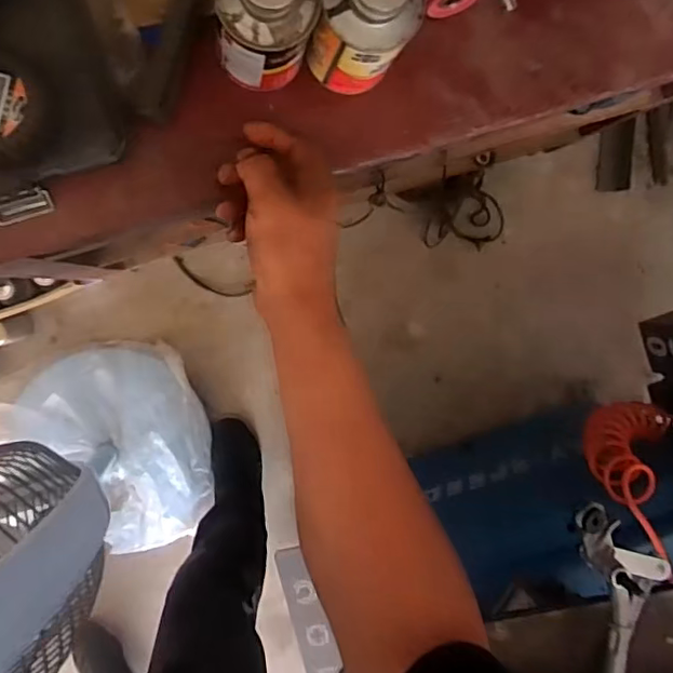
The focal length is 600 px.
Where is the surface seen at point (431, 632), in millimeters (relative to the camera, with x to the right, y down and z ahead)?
(58, 186, 394)

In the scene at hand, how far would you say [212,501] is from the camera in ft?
4.069

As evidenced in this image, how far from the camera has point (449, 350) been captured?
134.0 cm

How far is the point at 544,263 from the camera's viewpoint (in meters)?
1.348

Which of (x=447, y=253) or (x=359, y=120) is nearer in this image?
(x=359, y=120)

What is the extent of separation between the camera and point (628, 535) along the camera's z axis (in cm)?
87.8

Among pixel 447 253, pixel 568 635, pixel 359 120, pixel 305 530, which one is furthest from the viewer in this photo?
pixel 447 253

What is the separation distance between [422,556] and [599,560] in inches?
11.63

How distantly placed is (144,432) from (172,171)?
80.8cm

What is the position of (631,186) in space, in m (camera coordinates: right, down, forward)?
(0.626, -0.323, 1.324)

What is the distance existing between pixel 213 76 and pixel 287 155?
0.286 feet

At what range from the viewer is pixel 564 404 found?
1.376 meters

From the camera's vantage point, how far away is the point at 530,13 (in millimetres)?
470

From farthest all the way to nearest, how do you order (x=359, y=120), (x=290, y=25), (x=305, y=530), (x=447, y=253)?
(x=447, y=253), (x=359, y=120), (x=305, y=530), (x=290, y=25)

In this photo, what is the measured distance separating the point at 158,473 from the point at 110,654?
393 millimetres

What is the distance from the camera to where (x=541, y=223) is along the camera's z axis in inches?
52.38

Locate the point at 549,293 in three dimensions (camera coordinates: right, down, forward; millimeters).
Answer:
(464, -97, 1361)

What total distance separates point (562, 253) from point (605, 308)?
153mm

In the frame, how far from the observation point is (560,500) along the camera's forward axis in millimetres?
924

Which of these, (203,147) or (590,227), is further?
(590,227)

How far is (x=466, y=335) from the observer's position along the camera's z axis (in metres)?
1.348

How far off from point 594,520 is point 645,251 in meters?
0.923

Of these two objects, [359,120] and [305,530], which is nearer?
[305,530]
